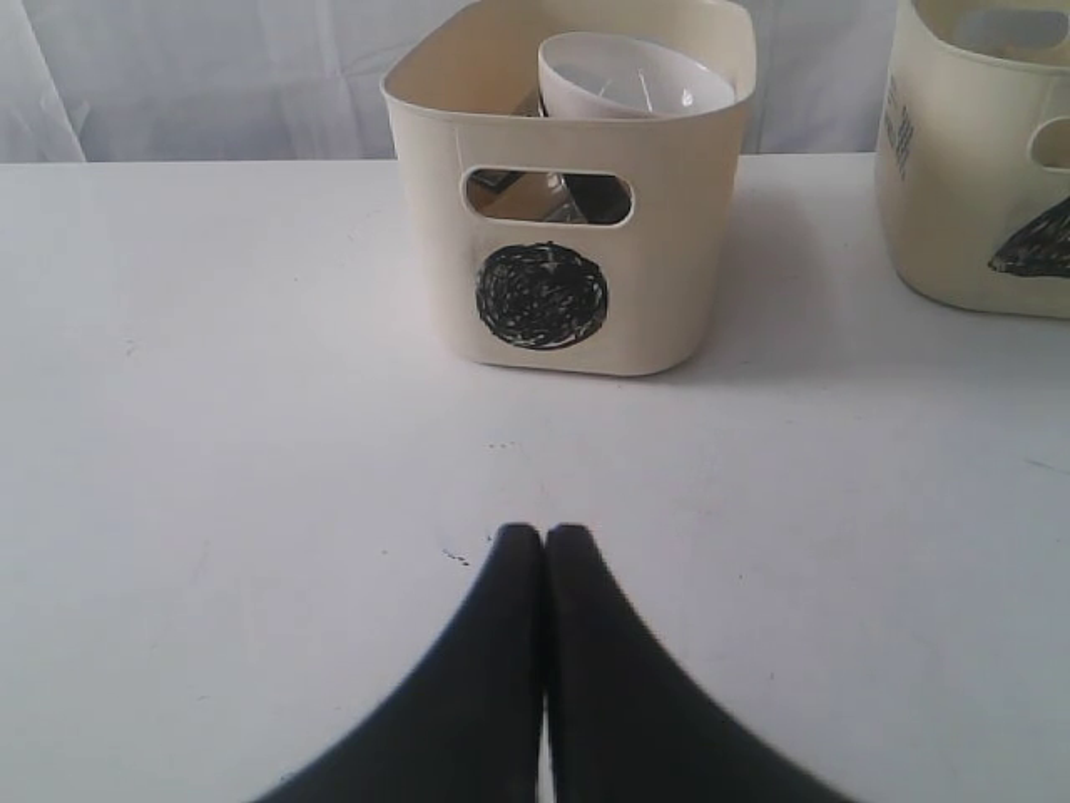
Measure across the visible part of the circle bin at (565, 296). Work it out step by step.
True size ≈ 15.4 cm
Edges: (405, 187), (731, 187)
Size in the image = 731 − 405 = 326 px
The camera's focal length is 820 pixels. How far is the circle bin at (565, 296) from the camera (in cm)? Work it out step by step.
Depth = focal length × true size / size in the image = 820 × 15.4 / 326 = 38.7 cm
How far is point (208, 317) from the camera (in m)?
0.503
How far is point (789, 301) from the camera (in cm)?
50.2
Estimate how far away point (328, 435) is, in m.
0.405
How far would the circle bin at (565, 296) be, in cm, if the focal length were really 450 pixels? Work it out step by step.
Depth = focal length × true size / size in the image = 450 × 15.4 / 326 = 21.3 cm
